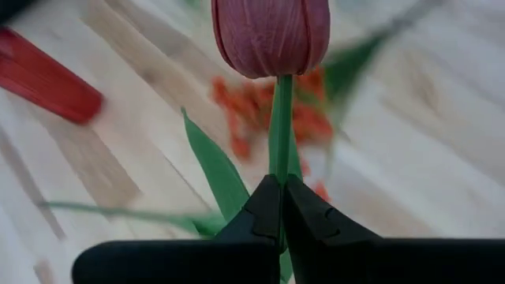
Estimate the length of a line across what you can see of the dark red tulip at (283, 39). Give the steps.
Real size ≈ 4.0 cm
Endpoints: (216, 39), (328, 39)
Size in the image = 328 − 216 = 112 px
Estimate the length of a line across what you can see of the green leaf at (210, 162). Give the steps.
Real size ≈ 2.9 cm
Endpoints: (201, 167), (225, 155)
Size in the image = √((225 − 201)² + (167 − 155)²) = 27 px
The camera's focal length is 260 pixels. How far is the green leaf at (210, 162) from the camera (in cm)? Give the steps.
Depth = focal length × real size ÷ size in the image = 260 × 2.9 ÷ 27 = 27.9 cm
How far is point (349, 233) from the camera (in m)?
0.060
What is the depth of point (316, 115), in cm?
26.8
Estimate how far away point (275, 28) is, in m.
0.083
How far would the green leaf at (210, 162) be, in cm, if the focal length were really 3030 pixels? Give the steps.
Depth = focal length × real size ÷ size in the image = 3030 × 2.9 ÷ 27 = 325.4 cm
